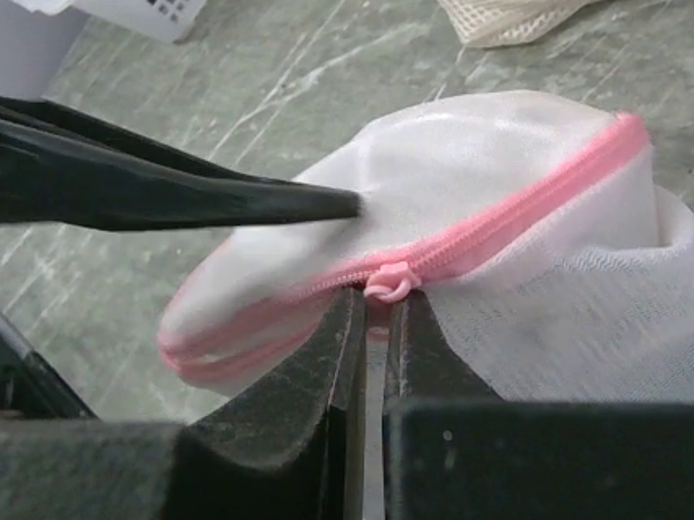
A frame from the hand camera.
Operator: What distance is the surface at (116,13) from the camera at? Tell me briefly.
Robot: Estimated at 21.6 inches.
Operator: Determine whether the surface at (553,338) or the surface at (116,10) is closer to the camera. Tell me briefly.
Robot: Should be the surface at (553,338).
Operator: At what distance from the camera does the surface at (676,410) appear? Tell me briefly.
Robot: Maybe 1.3 inches.
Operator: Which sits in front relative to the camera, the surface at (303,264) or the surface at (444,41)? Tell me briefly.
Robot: The surface at (303,264), I think.
